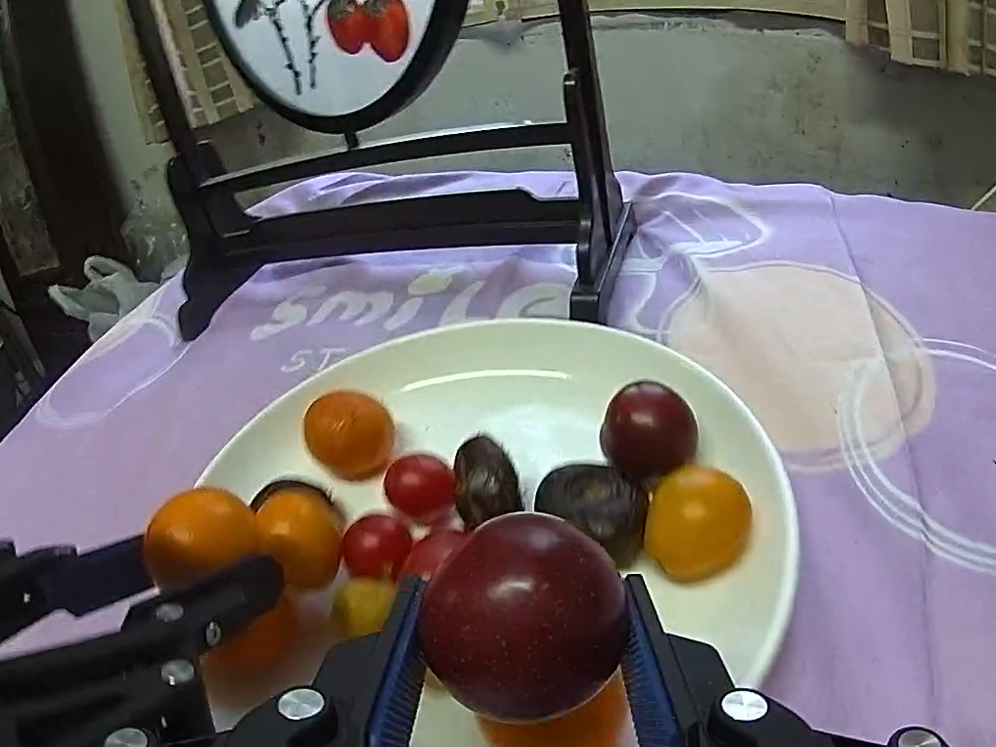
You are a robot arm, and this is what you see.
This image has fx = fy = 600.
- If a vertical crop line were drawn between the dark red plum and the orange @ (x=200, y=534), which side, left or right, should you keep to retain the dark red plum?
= right
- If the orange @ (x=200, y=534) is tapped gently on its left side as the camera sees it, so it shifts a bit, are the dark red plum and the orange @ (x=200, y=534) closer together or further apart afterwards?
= closer together
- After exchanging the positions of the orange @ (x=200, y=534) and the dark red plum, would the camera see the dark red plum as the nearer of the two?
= no
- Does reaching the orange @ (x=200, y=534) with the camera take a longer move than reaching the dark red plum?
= yes
